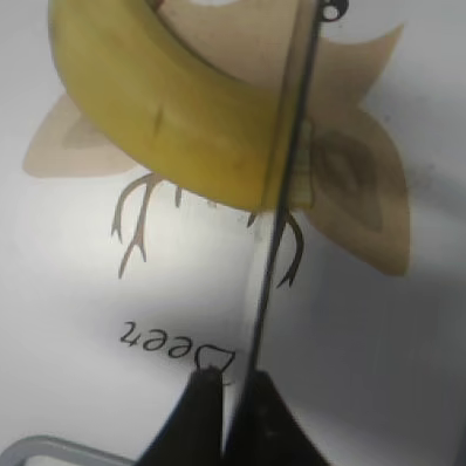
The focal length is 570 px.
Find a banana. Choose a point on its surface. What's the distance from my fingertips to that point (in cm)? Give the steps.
Where the fingertips would meet: pixel (230, 419), depth: about 12.0 cm
Banana: pixel (207, 129), depth: about 16.4 cm
Ahead = object depth - fingertip depth = 16.4 - 12.0 = 4.4 cm
Right of the fingertips: about -0.6 cm
Down from the fingertips: about -7.1 cm
Total distance = sqrt(ahead^2 + right^2 + down^2) = sqrt(4.4^2 + (-0.6)^2 + (-7.1)^2) = 8.4 cm
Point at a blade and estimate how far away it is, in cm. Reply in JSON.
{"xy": [299, 69], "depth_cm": 18.7}
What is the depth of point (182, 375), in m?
0.203
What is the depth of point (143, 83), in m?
0.163
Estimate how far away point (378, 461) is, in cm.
20.5
